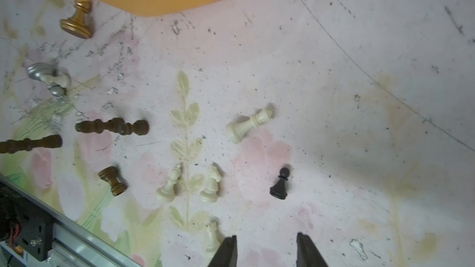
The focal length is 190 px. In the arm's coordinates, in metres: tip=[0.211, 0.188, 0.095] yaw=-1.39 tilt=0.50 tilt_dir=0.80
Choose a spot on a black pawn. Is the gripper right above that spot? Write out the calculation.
Black pawn: at (280, 184)
Spot straight below the gripper: (292, 192)
Error right in the image ≈ -0.010 m
Error up in the image ≈ 0.007 m
Image right, in the arm's axes = (cos(yaw), sin(yaw)) = (cos(-1.39), sin(-1.39)) = (0.180, -0.984)
Image up, in the arm's axes = (-sin(yaw), cos(yaw)) = (0.984, 0.180)
Move = error right × image right + error up × image up = -0.010 × (0.180, -0.984) + 0.007 × (0.984, 0.180) = (0.005, 0.011) m
New position = tip + move = (0.211, 0.188) + (0.005, 0.011) = (0.216, 0.199) m
Distance to move = √(0.005² + 0.011²) = 0.012 m
Lined up (within 0.02 m)? 0.012 < 0.02, so yes
